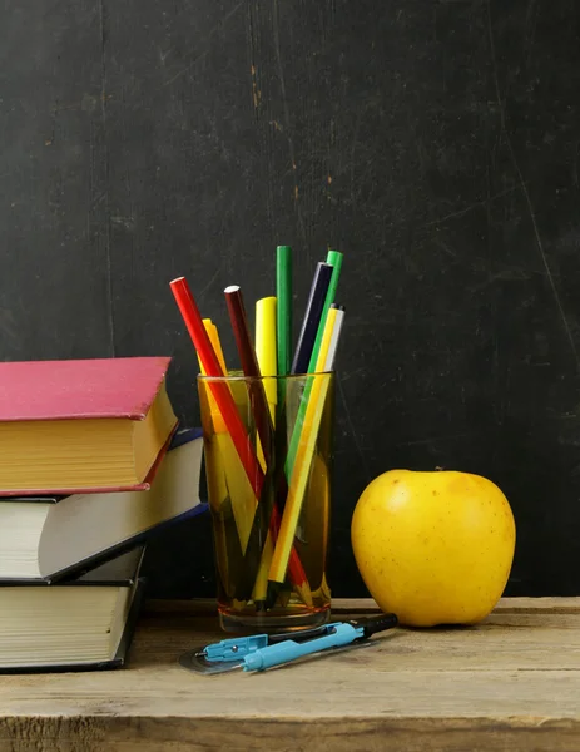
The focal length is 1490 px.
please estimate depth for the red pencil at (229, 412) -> about 71.7 cm
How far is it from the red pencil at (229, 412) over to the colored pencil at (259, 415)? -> about 1.5 cm
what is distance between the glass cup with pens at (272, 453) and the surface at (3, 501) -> about 13.4 cm
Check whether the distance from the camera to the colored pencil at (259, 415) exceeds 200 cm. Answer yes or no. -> no
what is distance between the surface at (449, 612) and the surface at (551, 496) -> about 13.4 cm
